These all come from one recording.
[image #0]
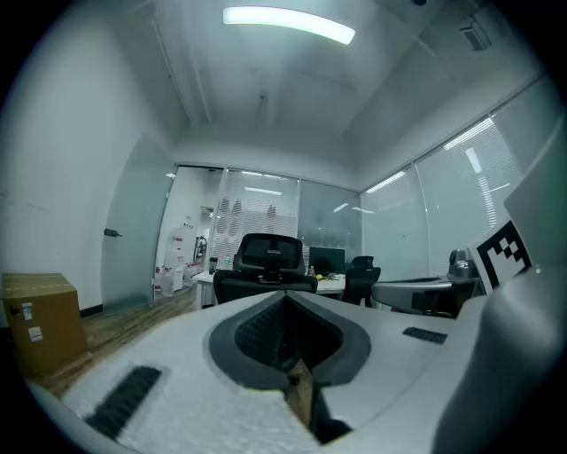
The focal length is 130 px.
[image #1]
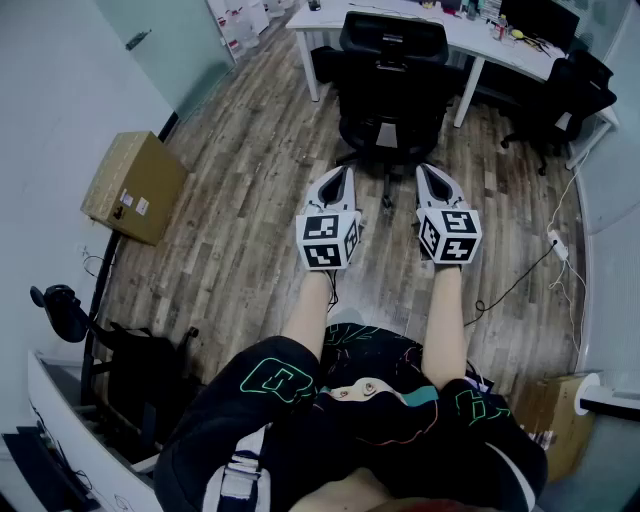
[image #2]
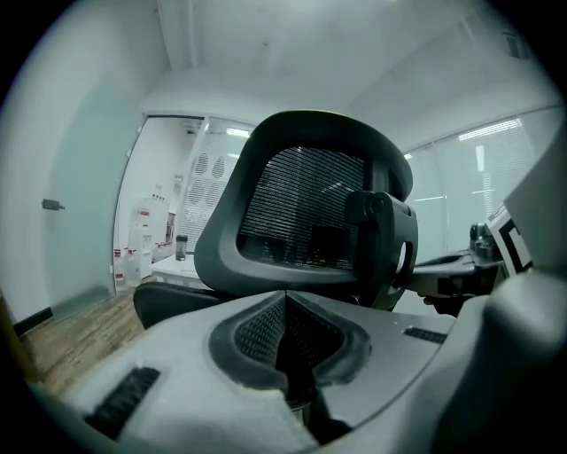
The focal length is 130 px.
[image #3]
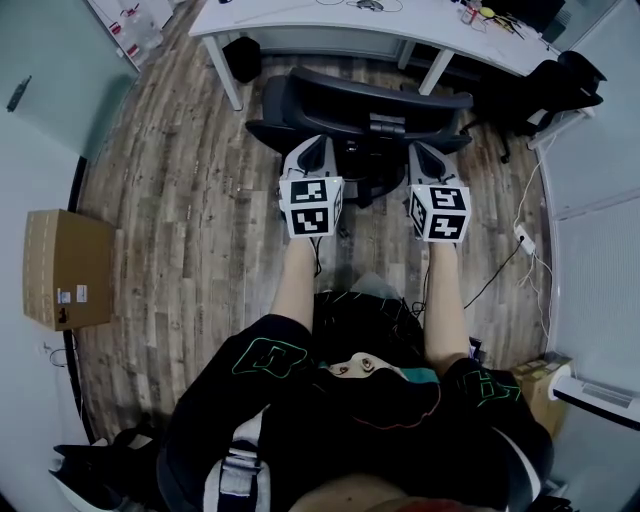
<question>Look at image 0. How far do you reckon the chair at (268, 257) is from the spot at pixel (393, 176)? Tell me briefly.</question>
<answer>Approximately 231 cm.</answer>
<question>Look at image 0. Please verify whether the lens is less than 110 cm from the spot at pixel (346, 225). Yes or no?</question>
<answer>No</answer>
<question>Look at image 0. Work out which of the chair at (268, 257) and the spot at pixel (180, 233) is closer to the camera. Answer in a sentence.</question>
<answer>The chair at (268, 257) is nearer.</answer>
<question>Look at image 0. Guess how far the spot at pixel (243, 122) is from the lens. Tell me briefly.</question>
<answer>Looks like 229 cm.</answer>
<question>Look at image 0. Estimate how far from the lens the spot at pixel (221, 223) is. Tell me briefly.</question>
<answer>Roughly 195 cm.</answer>
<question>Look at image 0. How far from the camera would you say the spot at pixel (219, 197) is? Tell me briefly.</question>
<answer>Maybe 198 cm.</answer>
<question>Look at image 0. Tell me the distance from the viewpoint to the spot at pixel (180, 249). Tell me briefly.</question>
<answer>Somewhere near 247 cm.</answer>
